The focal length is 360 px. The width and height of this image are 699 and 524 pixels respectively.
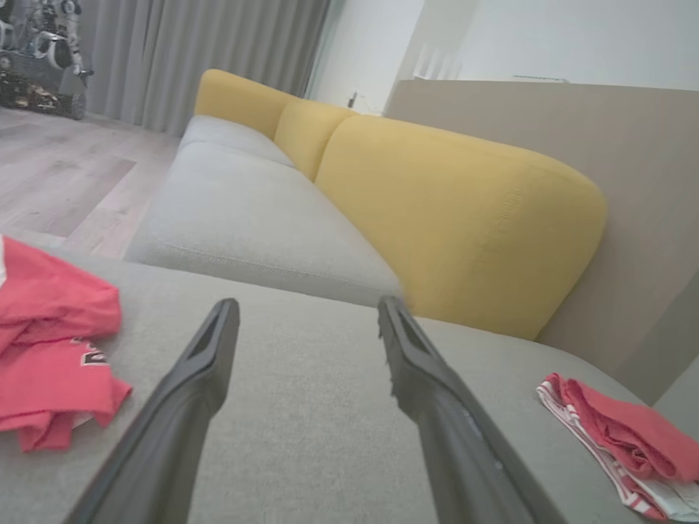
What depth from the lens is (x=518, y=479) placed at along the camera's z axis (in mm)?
57

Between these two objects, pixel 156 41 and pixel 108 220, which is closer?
pixel 108 220

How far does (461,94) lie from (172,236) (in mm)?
1220

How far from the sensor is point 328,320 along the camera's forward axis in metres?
0.44

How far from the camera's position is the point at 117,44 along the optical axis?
2.86m

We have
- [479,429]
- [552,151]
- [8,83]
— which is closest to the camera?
[479,429]

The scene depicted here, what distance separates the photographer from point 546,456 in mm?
351

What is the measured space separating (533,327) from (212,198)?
78.2cm

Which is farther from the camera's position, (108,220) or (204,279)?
(108,220)

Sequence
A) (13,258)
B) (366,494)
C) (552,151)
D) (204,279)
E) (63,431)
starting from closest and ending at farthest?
(63,431)
(366,494)
(13,258)
(204,279)
(552,151)

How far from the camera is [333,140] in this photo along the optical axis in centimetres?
154.8

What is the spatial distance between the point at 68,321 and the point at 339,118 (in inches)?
63.07

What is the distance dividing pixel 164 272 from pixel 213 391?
39.0 centimetres

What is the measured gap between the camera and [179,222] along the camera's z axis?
62.0 cm

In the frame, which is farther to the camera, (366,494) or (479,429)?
(366,494)

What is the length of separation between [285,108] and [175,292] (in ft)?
8.18

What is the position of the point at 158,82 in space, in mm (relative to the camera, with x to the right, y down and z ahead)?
(-1737, -1649, 3097)

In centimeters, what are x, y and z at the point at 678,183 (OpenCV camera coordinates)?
(62.7, -14.9, 73.2)

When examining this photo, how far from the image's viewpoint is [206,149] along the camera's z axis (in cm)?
128.5

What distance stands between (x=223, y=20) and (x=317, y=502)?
12.600ft

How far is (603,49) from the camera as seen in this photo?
121.6cm

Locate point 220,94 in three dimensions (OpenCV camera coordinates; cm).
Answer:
(-96.1, -125.2, 259.9)

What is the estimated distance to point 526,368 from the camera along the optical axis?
52.8 centimetres
